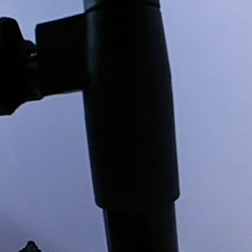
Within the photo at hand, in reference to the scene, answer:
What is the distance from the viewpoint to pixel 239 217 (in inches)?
24.55

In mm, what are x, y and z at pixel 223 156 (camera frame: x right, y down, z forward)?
(191, 62, 649)

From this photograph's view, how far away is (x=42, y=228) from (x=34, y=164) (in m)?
0.149

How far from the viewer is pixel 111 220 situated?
8.2 centimetres

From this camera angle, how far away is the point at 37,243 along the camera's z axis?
730mm

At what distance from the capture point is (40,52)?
8.0 centimetres

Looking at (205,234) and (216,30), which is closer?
(216,30)

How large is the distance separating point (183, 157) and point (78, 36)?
71.7 centimetres

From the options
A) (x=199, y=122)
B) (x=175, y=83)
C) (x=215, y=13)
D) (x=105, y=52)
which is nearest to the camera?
(x=105, y=52)

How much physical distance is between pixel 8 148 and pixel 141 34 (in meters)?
0.677

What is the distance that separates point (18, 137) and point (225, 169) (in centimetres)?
43.5

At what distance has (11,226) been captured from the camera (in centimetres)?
70.3

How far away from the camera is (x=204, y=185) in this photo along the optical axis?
0.713 m

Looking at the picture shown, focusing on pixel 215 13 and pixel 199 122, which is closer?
pixel 215 13

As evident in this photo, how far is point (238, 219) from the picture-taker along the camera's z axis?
62.5 cm

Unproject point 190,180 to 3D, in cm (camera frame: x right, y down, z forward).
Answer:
(14.6, 12.6, 76.1)

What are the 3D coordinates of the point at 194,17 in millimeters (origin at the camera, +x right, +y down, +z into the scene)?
(143, -227, 676)

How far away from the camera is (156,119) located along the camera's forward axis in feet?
0.250

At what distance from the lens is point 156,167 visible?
0.077 m

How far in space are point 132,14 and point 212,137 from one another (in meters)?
0.627

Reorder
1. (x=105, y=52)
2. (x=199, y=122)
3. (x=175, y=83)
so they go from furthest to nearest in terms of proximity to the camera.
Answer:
(x=175, y=83) → (x=199, y=122) → (x=105, y=52)

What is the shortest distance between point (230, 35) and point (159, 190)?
574 millimetres

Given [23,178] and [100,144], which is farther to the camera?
[23,178]
